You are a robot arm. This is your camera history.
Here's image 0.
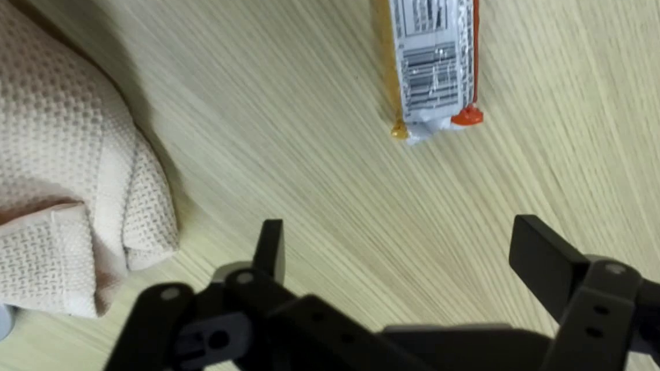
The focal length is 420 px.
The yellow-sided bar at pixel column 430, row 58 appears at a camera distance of 195 millimeters.
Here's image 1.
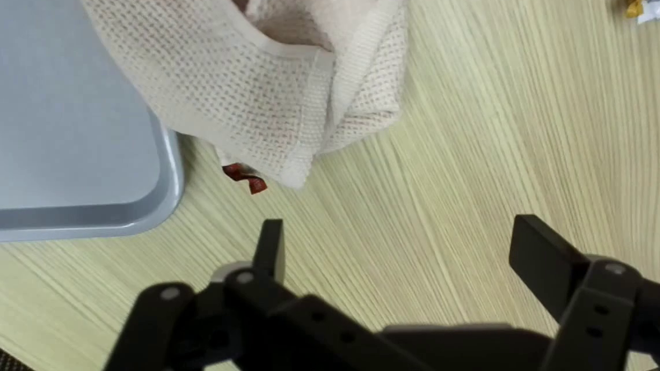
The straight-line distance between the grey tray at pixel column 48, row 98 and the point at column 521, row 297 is 433 millimeters.
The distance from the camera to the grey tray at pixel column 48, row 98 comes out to 276 millimeters.
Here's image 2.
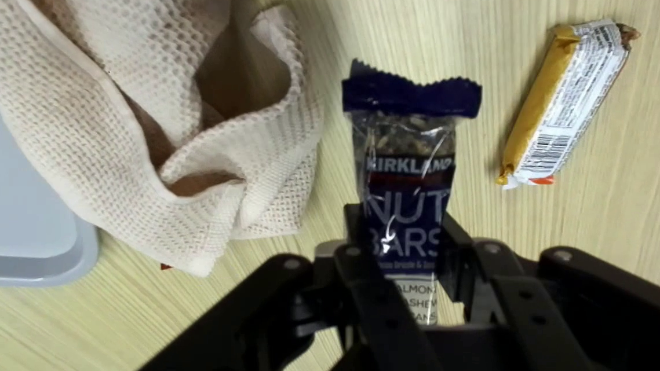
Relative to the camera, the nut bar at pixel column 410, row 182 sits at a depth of 138 millimeters.
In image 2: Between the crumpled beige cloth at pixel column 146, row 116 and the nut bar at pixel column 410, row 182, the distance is 182 millimeters.
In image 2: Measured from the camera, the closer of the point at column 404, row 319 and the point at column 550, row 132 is the point at column 404, row 319.
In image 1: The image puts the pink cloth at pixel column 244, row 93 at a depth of 227 millimeters.
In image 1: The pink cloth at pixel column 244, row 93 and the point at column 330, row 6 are 72 millimeters apart.
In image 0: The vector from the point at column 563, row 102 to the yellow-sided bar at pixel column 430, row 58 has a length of 92 millimeters.
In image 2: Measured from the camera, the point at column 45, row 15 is 209 millimeters away.
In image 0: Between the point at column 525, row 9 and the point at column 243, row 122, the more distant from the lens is the point at column 243, row 122.
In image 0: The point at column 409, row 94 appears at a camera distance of 205 millimeters.
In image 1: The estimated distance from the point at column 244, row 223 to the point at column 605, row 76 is 290 millimeters.
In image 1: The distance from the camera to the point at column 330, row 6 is 243 millimeters.
